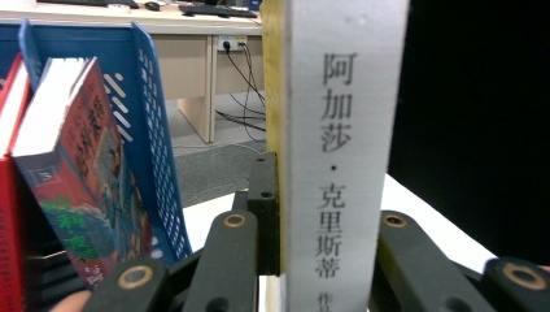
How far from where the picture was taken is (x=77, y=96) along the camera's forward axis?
0.20 metres

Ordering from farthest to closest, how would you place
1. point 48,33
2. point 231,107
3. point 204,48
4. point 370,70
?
1. point 231,107
2. point 204,48
3. point 48,33
4. point 370,70

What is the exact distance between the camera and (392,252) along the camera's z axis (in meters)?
0.06

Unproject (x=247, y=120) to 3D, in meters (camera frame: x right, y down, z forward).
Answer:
(-0.212, -0.278, 2.168)

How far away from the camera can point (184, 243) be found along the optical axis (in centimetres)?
29.3

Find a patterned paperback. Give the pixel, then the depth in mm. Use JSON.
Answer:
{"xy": [78, 169], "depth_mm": 176}

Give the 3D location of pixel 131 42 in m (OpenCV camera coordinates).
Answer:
(-0.147, -0.117, 0.288)

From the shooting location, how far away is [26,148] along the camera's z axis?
0.14 meters

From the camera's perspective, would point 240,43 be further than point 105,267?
Yes

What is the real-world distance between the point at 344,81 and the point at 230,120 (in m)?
2.15

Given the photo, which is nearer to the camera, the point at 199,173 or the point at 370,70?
the point at 370,70

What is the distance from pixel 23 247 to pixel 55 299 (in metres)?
0.19

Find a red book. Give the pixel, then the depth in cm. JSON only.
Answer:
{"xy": [7, 195], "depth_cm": 13.9}

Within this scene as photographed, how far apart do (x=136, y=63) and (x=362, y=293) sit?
0.32 meters

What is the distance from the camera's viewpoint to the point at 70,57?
26.8cm

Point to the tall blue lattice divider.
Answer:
(156,130)

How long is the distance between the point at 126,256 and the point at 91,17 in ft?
4.15

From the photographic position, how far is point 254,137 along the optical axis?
1.98 m

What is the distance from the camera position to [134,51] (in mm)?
293

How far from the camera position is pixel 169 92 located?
4.982ft
